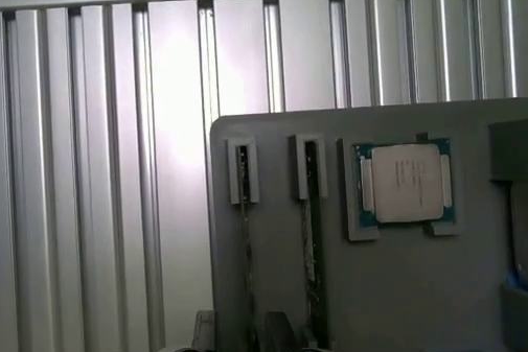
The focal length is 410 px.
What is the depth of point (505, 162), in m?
0.224
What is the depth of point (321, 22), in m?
0.248
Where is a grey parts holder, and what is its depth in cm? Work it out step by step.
Position in the image: (411, 294)
Endpoints: (212, 263), (508, 247)
Apparent size = √((508 − 212)² + (263 − 247)²) = 296 px
True size ≈ 17.2 cm
Depth = focal length × true size / apparent size = 410 × 17.2 / 296 = 23.8 cm
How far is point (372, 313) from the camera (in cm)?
23.7
